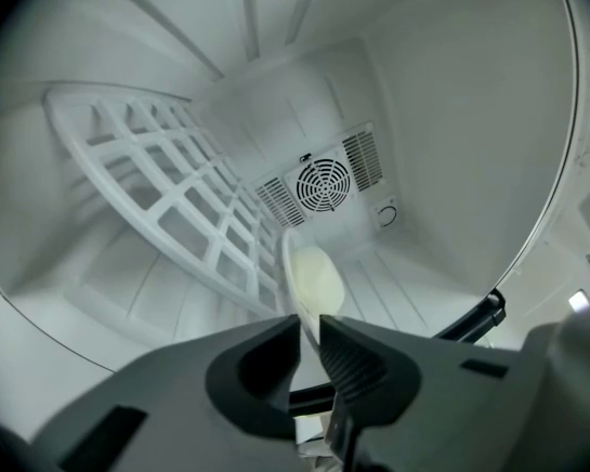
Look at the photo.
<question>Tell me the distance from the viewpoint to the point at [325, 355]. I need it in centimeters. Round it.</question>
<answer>10</answer>
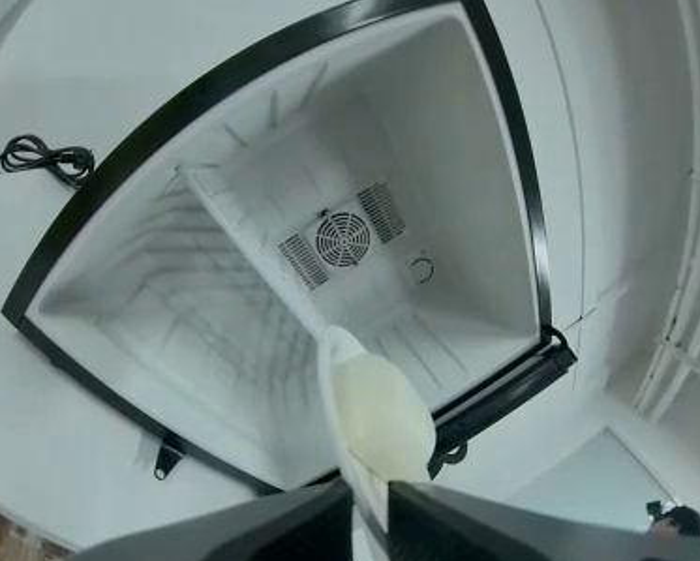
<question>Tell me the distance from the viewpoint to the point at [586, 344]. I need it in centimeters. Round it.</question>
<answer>156</answer>
